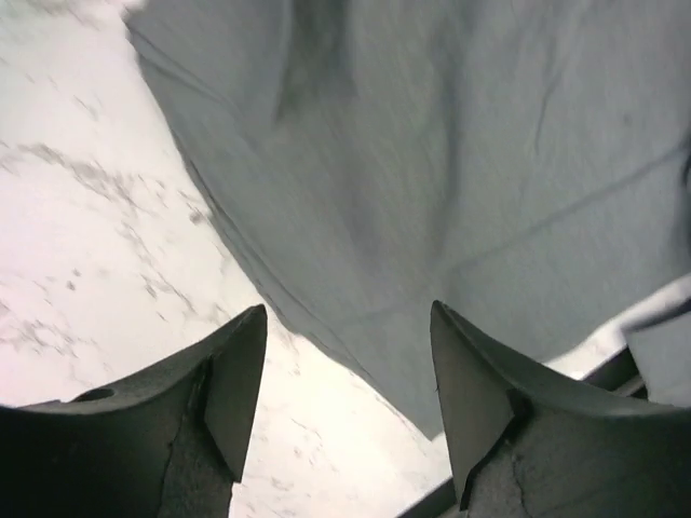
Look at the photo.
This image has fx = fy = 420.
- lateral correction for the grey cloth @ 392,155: Right: 0.028 m.
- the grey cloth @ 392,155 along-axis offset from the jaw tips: 0.141 m.
